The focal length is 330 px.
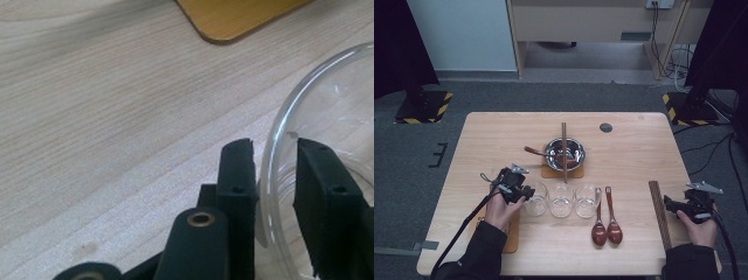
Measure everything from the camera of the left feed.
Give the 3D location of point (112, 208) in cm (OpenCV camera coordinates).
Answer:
(-3.1, 2.9, 14.7)

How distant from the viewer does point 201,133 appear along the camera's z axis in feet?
0.513

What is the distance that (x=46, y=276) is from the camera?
5.52 inches

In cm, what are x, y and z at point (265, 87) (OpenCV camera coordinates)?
(4.0, -2.6, 16.3)

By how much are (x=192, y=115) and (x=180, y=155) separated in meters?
0.020

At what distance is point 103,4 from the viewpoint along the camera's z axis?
0.601 feet

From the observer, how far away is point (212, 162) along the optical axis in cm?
15.1

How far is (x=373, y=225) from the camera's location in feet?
0.213

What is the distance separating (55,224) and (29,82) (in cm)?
6.9

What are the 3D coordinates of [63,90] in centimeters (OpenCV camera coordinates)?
(-5.7, -2.3, 16.7)

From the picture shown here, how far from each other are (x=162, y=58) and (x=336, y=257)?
0.418 ft

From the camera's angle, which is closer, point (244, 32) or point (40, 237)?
point (40, 237)

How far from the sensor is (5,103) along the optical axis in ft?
0.546

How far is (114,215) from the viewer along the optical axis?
0.480 ft

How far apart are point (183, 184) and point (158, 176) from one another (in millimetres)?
11

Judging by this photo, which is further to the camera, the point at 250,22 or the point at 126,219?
the point at 250,22

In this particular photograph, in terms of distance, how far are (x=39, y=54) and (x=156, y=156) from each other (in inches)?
3.09

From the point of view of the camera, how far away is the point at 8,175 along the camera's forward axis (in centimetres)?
15.5

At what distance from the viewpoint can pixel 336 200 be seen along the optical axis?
0.071 m

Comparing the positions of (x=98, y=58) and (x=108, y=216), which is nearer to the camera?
(x=108, y=216)
